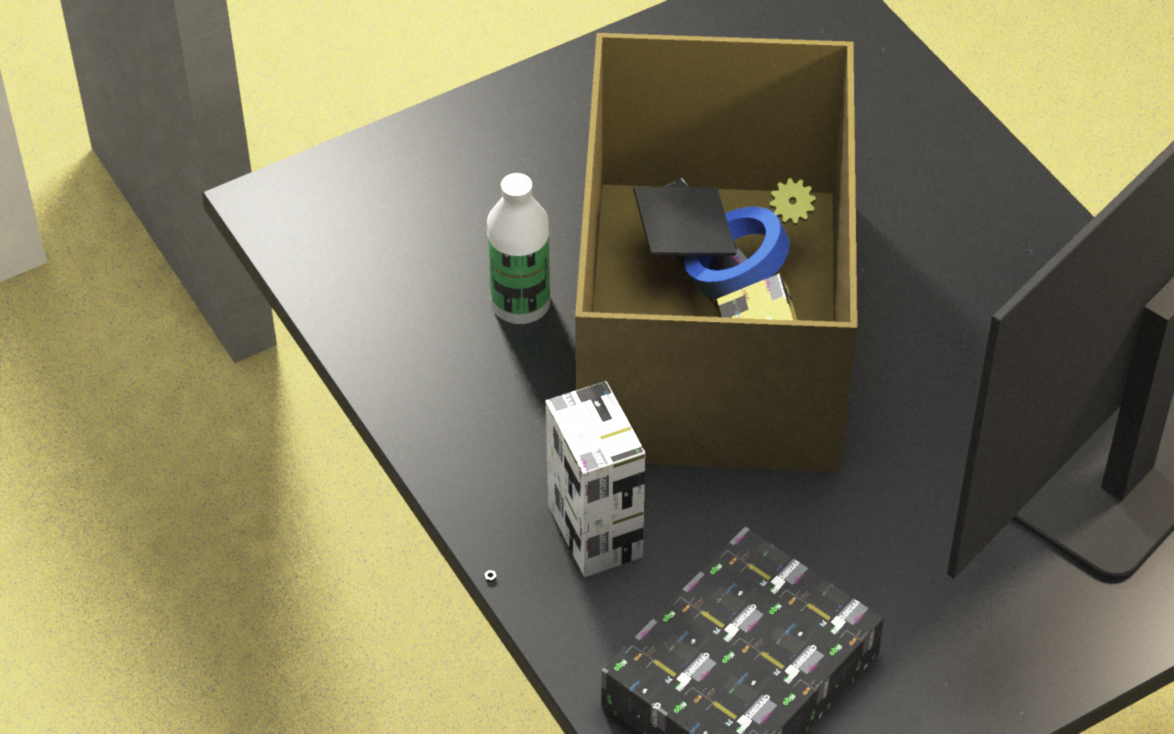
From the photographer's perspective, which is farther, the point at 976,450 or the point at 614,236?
the point at 614,236

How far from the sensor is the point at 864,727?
242.3cm

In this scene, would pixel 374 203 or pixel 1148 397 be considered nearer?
pixel 1148 397

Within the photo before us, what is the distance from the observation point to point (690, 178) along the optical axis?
2839 mm

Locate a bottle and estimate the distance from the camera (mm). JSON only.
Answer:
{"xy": [518, 253], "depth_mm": 2649}

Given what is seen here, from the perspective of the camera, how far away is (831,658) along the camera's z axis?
2399 millimetres

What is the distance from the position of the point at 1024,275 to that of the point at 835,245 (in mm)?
203

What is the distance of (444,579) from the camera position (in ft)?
11.84

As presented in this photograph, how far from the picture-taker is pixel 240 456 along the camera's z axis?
3.75 m

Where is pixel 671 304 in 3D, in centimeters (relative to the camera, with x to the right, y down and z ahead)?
(8.8, -6.5, 274.5)

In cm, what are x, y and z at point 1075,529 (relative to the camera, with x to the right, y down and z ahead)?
(47.0, 15.7, 255.1)

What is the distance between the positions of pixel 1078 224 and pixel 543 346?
0.59 m

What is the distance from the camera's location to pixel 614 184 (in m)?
2.85

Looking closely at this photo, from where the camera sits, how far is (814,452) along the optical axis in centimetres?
258.7

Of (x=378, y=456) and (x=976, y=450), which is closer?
(x=976, y=450)

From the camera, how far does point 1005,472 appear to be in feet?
7.61

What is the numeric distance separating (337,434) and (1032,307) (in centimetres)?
178.9

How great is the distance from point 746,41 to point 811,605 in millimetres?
602

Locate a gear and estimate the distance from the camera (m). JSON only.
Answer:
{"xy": [794, 194], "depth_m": 2.692}
